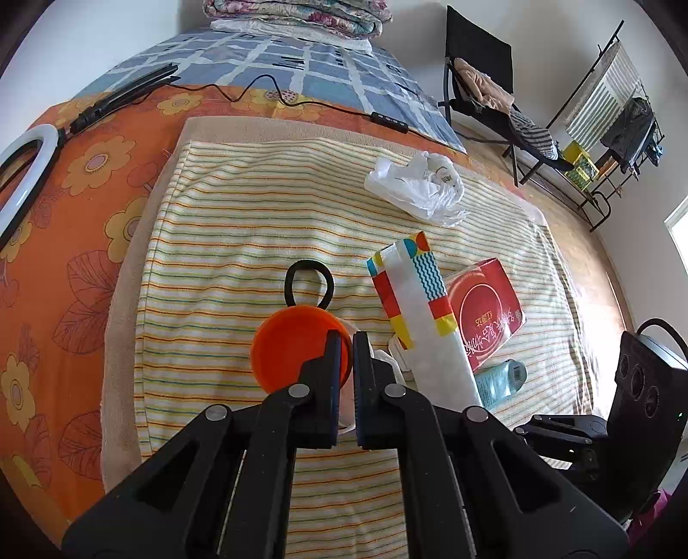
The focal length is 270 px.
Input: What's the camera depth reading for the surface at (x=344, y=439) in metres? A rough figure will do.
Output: 0.14 m
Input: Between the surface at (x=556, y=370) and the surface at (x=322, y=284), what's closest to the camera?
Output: the surface at (x=322, y=284)
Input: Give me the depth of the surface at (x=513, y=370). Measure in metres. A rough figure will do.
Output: 0.20 m
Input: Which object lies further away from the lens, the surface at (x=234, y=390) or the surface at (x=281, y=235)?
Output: the surface at (x=281, y=235)
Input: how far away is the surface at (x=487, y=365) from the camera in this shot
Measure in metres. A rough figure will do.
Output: 0.20 m
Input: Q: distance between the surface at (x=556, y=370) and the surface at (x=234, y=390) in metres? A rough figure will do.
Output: 0.35 m
